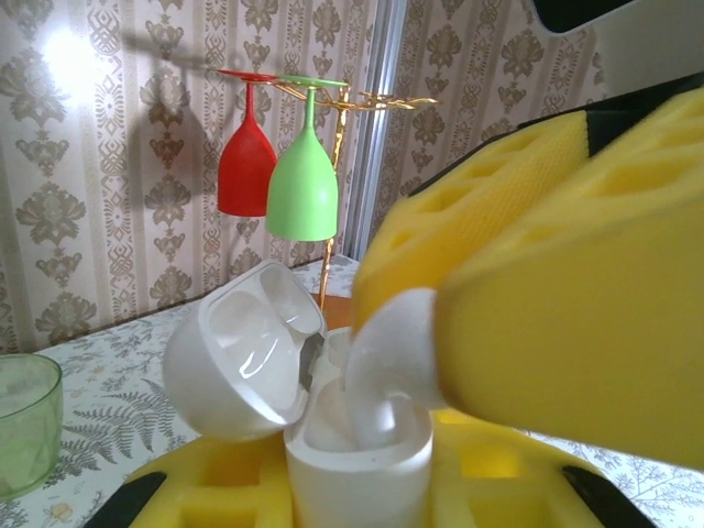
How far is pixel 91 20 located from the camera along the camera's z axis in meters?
0.456

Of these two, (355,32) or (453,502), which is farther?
(355,32)

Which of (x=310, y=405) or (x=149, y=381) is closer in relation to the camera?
(x=310, y=405)

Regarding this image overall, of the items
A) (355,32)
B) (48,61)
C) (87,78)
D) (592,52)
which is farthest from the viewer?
(355,32)

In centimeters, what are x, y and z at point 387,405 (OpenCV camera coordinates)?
(0.4, 1.9, 5.8)

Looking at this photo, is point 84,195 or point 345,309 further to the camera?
point 345,309

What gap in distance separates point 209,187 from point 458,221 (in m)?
0.630

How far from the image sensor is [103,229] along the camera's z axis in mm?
538

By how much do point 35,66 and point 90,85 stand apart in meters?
0.052

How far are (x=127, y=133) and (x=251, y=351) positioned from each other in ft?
1.833

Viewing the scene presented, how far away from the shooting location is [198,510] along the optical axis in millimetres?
55

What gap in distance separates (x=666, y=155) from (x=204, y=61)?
626 millimetres

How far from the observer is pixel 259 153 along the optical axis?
0.524 m

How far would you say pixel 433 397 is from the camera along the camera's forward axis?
4.9cm

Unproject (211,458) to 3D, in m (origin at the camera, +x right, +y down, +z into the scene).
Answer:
(-0.022, 0.029, 0.065)

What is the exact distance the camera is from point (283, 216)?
0.471 m

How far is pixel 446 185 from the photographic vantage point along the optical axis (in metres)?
0.083

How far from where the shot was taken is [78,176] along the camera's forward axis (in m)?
0.495

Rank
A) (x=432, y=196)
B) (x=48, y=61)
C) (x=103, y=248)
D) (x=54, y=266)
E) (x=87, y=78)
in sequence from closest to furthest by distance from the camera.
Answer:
(x=432, y=196) → (x=48, y=61) → (x=87, y=78) → (x=54, y=266) → (x=103, y=248)

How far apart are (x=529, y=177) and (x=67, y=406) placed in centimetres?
51.3

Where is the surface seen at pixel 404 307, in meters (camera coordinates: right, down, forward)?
(0.006, 0.005, 0.050)

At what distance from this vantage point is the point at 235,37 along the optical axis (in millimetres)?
591

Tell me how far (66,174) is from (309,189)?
28.3 cm
